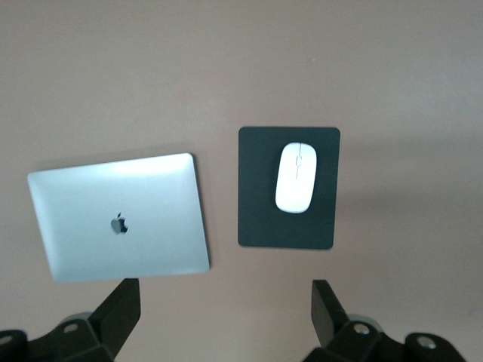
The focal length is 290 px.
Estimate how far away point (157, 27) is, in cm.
46.4
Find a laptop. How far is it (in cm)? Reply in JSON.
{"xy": [123, 219], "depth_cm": 51.7}
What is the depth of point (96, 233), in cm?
52.7
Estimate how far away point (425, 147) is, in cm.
46.6
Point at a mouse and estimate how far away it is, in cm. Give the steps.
Position in the image: (296, 180)
Edges: (291, 213), (301, 143)
Span in pixels = sqrt((301 - 291)**2 + (213 - 143)**2) = 71 px
Physical span ~ 11.5 cm
Depth = focal length * physical span / span in pixels = 290 * 11.5 / 71 = 47.0 cm
